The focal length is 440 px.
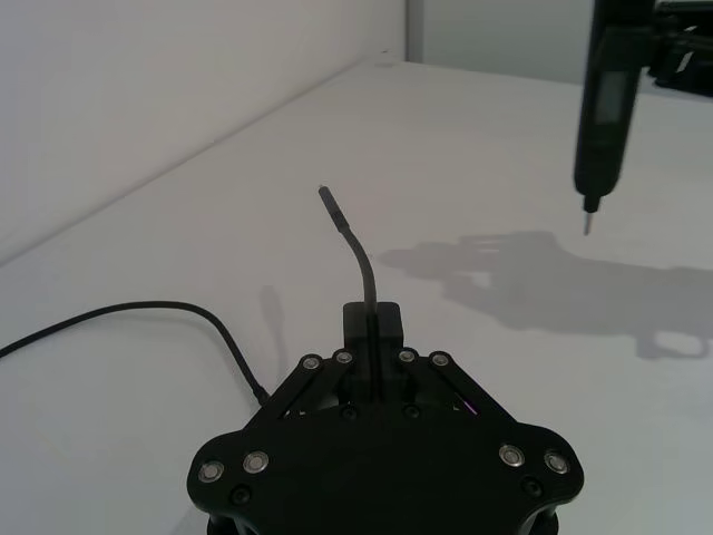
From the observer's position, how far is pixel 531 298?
308mm

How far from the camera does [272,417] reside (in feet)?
0.410

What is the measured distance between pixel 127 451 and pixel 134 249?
197 mm

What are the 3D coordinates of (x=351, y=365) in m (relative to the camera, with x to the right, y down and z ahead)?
(-0.001, 0.032, 0.147)

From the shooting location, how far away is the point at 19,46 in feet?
1.105

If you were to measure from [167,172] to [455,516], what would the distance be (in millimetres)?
489

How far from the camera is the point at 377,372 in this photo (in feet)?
0.485

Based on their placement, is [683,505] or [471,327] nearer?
[683,505]

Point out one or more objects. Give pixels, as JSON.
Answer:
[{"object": "data cable", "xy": [357, 246]}]

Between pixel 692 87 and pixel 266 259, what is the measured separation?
288mm

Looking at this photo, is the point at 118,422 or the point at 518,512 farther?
the point at 118,422

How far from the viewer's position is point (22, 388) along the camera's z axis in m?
0.275

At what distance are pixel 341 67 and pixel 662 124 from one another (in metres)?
0.455

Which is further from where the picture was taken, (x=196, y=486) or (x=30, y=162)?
(x=30, y=162)

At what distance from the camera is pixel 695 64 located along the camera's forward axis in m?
0.190

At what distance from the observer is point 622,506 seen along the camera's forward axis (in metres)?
0.205

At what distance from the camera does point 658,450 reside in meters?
0.224

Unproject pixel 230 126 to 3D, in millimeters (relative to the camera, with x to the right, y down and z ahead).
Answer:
(-156, -178, 544)
